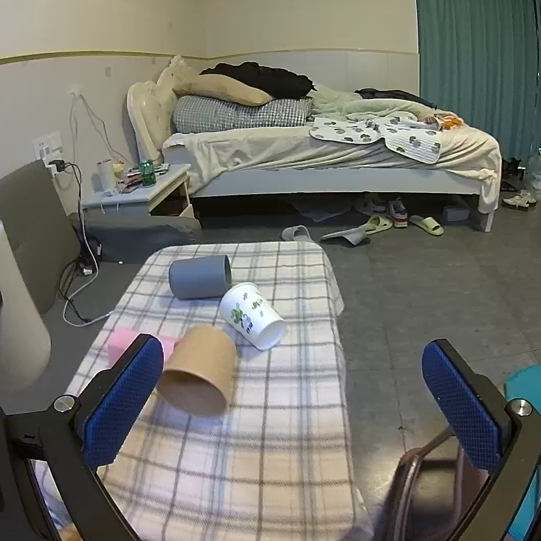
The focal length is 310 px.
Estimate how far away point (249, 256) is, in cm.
64.5
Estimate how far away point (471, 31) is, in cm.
224.6
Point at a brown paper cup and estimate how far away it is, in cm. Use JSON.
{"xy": [206, 375], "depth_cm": 29.6}
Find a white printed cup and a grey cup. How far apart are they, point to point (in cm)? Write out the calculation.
White printed cup: at (244, 309), depth ≈ 41.5 cm
Grey cup: at (206, 276), depth ≈ 49.5 cm
Gap in the image plane ≈ 8.5 cm
Depth gap = 49.5 − 41.5 = 8.0 cm
Total distance = √(gap in the image plane² + depth gap²) = √(8.5² + 8.0²) = 11.7 cm
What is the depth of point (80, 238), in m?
0.98
